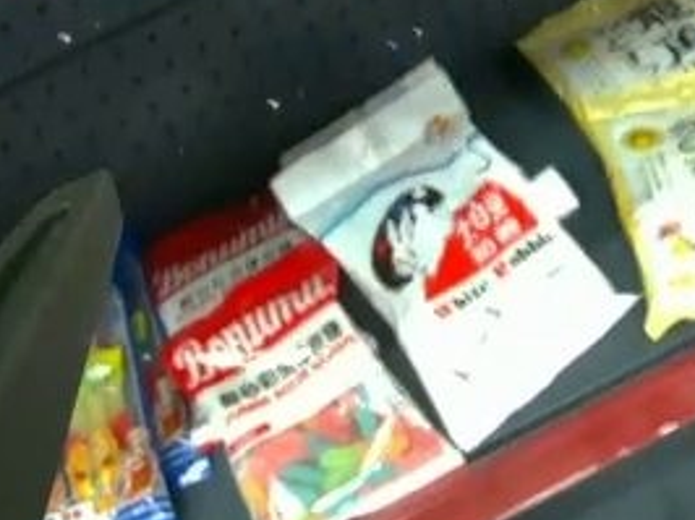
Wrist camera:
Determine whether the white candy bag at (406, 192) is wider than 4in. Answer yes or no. Yes.
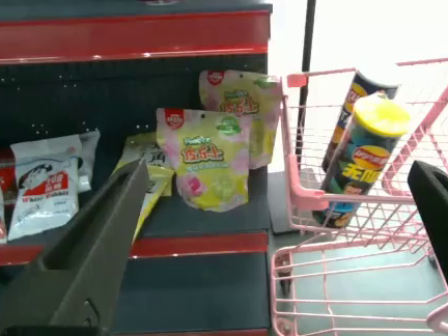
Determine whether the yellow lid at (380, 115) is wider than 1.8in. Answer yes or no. Yes.
